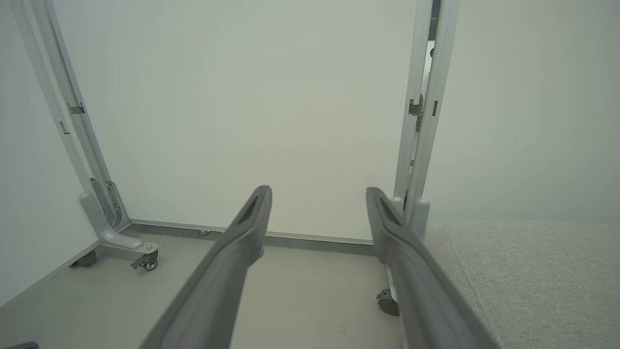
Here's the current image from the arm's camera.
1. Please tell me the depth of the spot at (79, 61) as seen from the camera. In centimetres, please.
Maybe 65.7 cm.
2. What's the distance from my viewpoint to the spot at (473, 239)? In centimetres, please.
Approximately 34.7 cm.
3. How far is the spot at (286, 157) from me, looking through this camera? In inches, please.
26.6 in.
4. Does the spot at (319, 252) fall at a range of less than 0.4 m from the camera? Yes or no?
No
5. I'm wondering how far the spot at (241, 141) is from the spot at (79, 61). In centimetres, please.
I'd say 52.8 cm.
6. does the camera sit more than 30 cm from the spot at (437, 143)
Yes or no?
Yes
